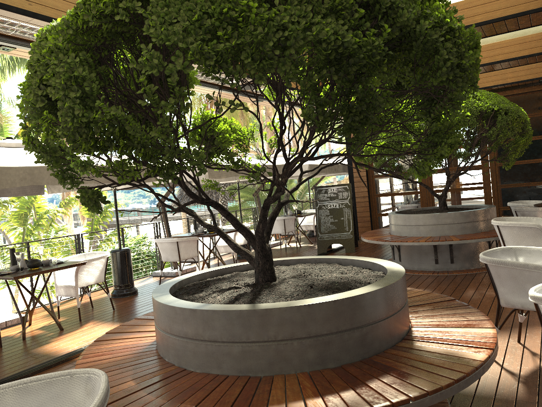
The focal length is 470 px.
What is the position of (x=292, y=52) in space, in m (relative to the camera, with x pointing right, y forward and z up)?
(0.08, 1.63, 0.49)

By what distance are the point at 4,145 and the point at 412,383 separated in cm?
502

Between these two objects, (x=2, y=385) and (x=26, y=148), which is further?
(x=26, y=148)

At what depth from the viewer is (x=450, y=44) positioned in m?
1.96

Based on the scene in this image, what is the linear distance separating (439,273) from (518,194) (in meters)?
4.00

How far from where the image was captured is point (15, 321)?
5.97 m

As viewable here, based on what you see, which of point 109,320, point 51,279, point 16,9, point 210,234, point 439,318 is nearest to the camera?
point 439,318

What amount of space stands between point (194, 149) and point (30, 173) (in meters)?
3.41

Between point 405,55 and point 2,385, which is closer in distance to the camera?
point 2,385

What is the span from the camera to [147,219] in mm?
45342

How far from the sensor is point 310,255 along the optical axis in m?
9.63

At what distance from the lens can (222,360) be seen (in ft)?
7.69

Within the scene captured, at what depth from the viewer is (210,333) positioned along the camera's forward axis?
7.76 ft

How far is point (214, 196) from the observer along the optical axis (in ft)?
87.3

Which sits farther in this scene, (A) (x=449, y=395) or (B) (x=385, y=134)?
(B) (x=385, y=134)

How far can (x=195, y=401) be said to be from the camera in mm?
2062

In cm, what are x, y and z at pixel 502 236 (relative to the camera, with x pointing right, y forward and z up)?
(282, 571, -51)

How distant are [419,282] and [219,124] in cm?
371

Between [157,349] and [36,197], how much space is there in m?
10.1

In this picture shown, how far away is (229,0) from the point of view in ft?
5.67

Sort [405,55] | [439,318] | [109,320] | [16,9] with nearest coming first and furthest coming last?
[405,55] → [439,318] → [16,9] → [109,320]

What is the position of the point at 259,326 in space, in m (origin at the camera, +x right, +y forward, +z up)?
(-0.06, 2.29, -0.64)

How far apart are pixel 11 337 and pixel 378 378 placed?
4854 mm
